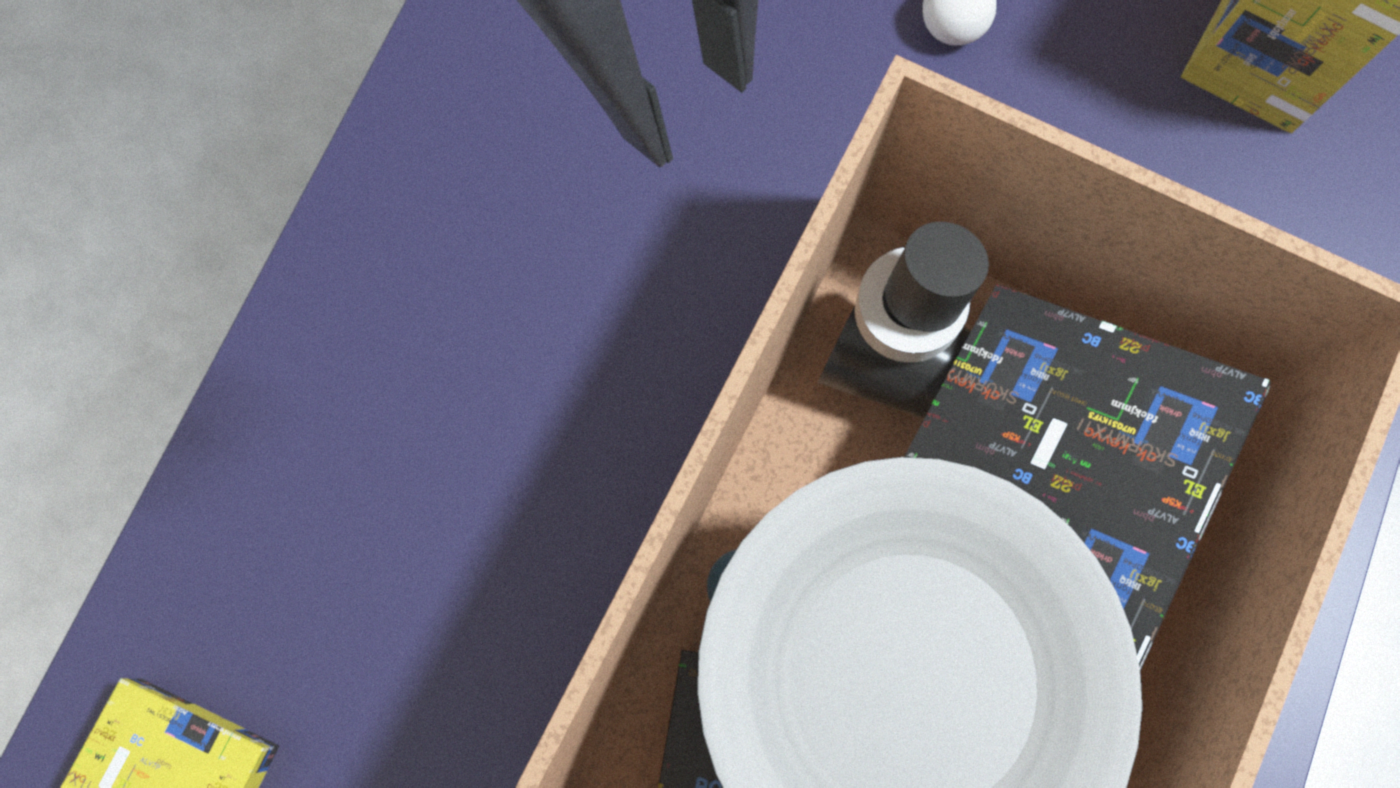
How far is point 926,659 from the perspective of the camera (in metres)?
0.542

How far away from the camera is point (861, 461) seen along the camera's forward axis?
2.243ft

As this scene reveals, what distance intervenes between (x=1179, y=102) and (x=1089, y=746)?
1.340ft

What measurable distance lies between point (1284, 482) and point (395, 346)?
0.473m

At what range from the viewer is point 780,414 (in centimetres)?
69.0

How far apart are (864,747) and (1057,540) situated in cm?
12.7

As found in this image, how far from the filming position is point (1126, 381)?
23.46 inches

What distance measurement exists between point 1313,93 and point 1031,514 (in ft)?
1.090

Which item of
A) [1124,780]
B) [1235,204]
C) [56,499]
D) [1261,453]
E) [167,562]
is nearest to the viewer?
[1124,780]

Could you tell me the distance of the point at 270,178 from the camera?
4.981 feet

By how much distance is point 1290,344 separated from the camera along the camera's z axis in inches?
24.12

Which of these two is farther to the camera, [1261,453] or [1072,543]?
[1261,453]

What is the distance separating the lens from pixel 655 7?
75.2cm

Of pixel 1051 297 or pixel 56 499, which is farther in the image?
pixel 56 499

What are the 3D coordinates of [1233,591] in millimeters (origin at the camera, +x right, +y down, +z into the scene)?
(252, 93, 577)

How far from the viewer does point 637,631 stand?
2.013ft

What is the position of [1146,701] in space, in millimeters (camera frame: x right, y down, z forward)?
(226, 155, 617)
